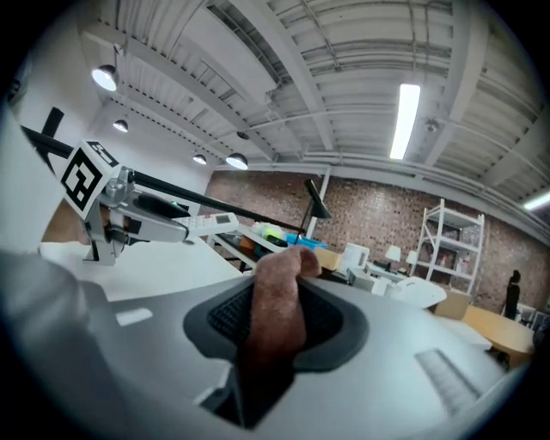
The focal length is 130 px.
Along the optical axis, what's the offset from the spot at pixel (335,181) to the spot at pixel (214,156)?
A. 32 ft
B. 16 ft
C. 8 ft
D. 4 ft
C
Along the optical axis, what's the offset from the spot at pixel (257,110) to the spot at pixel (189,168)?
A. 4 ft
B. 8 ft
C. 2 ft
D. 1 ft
B
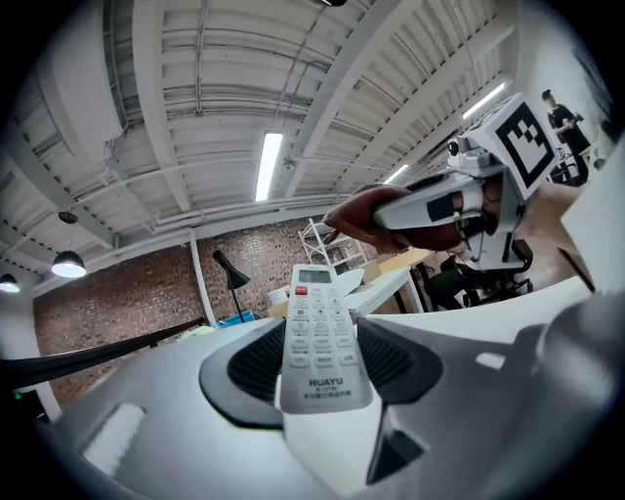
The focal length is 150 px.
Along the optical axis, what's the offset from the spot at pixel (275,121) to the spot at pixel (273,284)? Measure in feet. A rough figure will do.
4 ft.
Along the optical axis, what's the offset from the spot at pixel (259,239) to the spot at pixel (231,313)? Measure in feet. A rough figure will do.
-2 ft.
